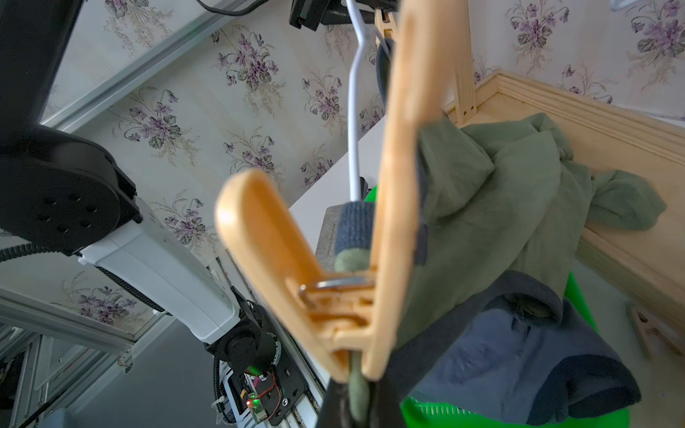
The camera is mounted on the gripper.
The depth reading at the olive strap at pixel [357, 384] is 7 centimetres.
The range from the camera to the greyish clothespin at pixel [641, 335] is 32 centimetres.
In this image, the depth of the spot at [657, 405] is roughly 29 centimetres.
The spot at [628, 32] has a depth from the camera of 45 centimetres.
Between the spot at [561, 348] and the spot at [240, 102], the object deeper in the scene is the spot at [240, 102].
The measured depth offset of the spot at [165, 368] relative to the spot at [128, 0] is 14 centimetres.
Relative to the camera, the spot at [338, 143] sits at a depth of 82 centimetres.
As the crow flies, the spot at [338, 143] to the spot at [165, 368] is 63 centimetres.
